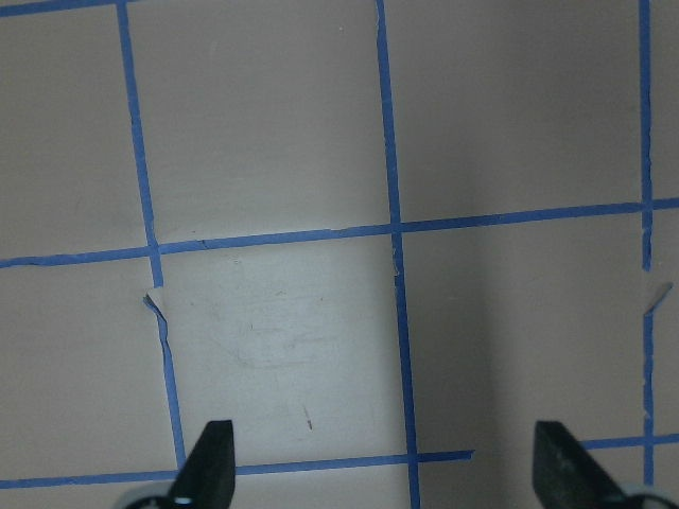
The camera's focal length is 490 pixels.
How far away from the viewer does the spot at pixel (59, 243) sit? A rough figure will do. -> About 49 centimetres.
What's the distance from my viewpoint to the spot at pixel (428, 152)? A rough figure will do. -> About 47 centimetres.
How far into the scene is the spot at pixel (316, 172), counting from the camera? A rough figure will do. -> About 47 centimetres.
